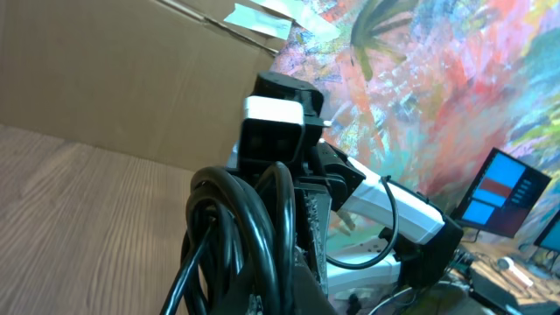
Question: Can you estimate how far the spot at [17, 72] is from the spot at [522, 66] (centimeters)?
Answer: Looks like 166.5 cm.

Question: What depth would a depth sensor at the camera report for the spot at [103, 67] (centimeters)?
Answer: I'd say 70.3 cm.

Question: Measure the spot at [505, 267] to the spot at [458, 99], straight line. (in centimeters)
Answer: 95.1 cm or so.

